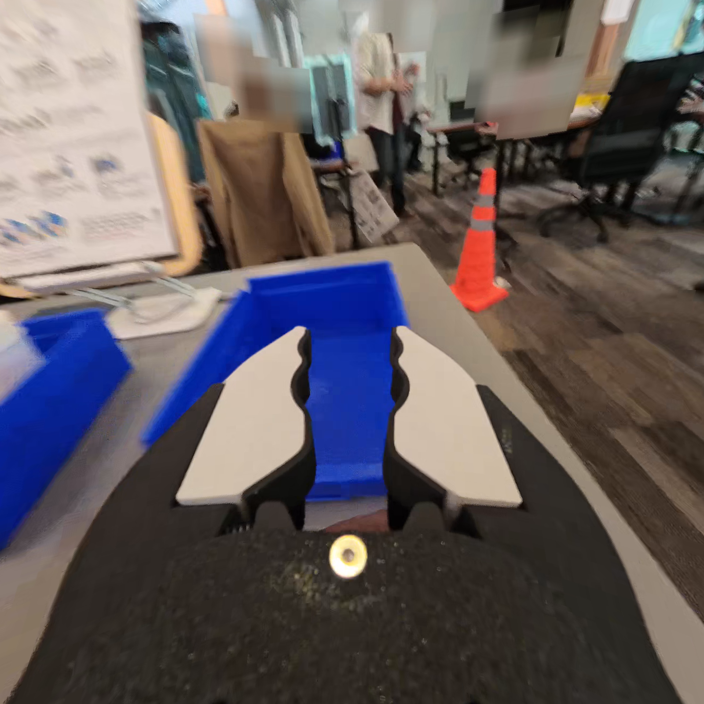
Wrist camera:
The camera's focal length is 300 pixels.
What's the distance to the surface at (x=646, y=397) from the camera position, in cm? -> Around 115.7 cm
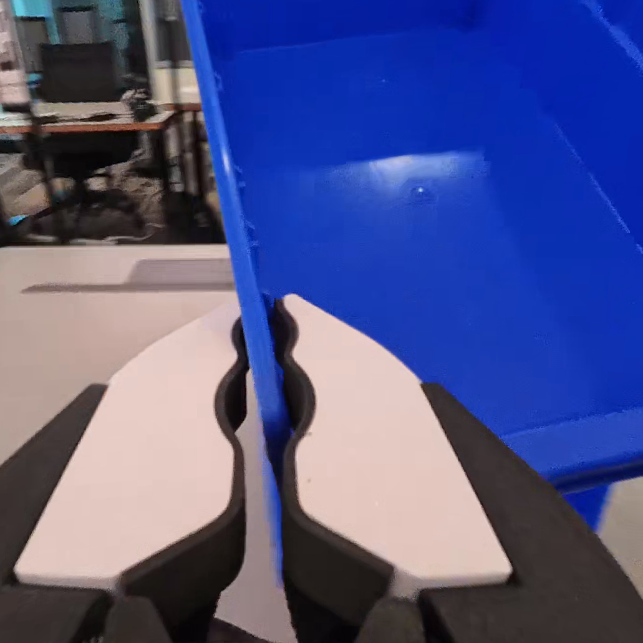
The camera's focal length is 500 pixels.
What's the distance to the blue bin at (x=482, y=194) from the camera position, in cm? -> Around 26.9 cm
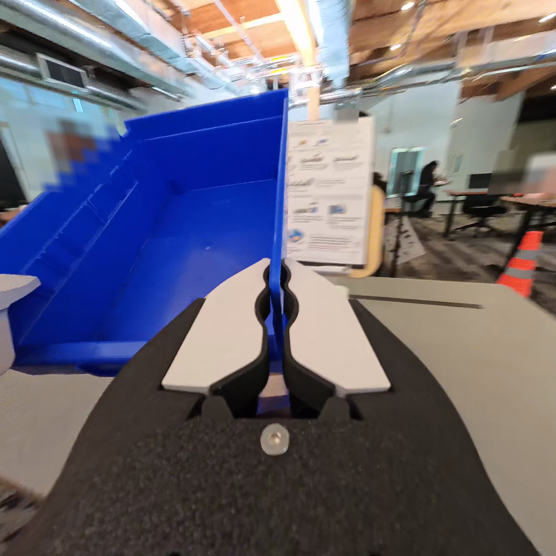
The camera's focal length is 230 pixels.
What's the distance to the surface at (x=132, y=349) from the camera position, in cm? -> Around 13.8 cm
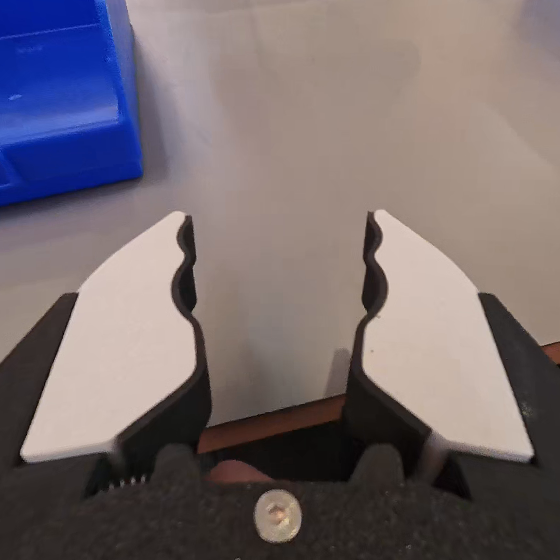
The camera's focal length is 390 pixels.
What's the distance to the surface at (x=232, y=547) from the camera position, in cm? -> Around 5.0 cm
